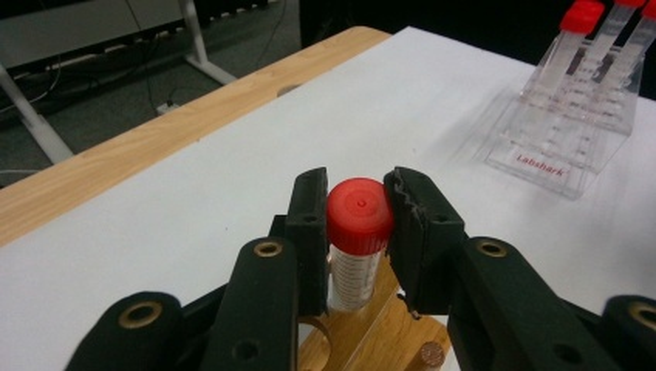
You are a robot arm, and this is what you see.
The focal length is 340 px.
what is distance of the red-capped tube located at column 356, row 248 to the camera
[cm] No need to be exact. 9cm
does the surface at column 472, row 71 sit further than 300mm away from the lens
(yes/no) yes
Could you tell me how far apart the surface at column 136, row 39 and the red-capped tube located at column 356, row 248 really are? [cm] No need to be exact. 219cm
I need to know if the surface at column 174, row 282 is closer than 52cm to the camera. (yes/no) yes
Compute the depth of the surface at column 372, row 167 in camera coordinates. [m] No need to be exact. 0.31m
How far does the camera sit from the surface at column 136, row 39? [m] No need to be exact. 1.82m
